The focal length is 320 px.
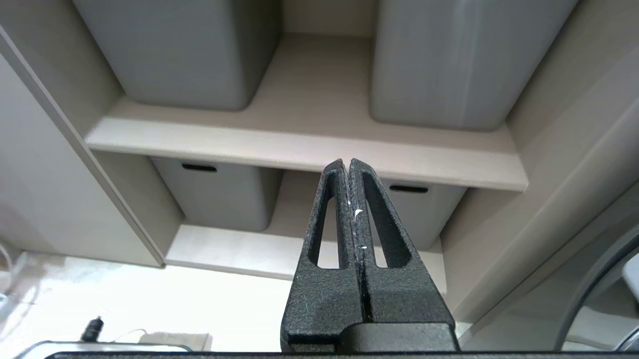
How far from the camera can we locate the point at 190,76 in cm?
52.7

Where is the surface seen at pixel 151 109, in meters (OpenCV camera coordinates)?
(-0.304, -0.128, 0.583)

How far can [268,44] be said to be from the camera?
67.1 cm

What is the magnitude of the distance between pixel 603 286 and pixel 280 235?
692 mm

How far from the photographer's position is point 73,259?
0.87 metres

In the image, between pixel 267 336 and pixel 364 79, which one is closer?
pixel 364 79

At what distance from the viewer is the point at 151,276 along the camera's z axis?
84.2 cm

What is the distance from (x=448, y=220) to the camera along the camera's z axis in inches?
31.43

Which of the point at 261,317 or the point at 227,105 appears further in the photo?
the point at 261,317

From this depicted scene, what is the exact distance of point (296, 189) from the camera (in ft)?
3.24

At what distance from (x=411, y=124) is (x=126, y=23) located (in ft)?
1.54

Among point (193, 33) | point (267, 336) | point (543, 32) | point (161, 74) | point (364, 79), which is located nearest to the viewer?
point (543, 32)

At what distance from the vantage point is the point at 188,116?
575mm

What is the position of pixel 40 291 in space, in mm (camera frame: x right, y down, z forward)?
(-708, 285, 811)

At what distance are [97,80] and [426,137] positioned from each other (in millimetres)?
564

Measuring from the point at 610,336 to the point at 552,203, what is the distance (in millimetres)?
186

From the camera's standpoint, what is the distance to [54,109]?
0.47 m

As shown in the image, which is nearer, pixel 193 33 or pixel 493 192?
pixel 193 33

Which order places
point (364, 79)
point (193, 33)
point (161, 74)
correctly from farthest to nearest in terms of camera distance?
point (364, 79), point (161, 74), point (193, 33)

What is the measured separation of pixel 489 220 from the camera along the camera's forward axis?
60.4 cm

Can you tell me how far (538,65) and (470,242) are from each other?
14.67 inches

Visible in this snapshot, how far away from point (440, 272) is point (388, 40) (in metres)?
0.61

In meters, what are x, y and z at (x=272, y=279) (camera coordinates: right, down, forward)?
(-0.120, 0.263, 0.845)
